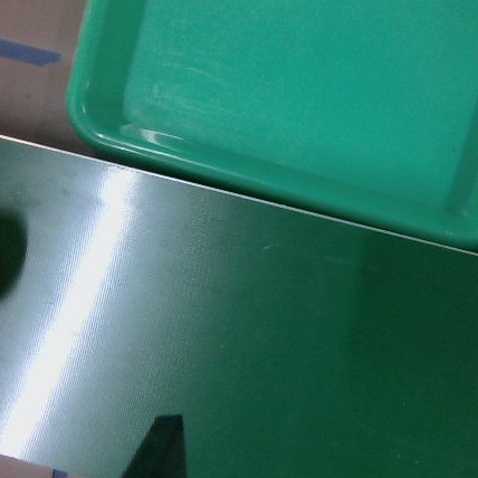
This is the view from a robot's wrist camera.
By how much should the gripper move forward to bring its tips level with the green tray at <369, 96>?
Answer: Approx. 15.2 centimeters
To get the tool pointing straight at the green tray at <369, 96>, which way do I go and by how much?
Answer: 2.7 centimeters right; 12.2 centimeters up
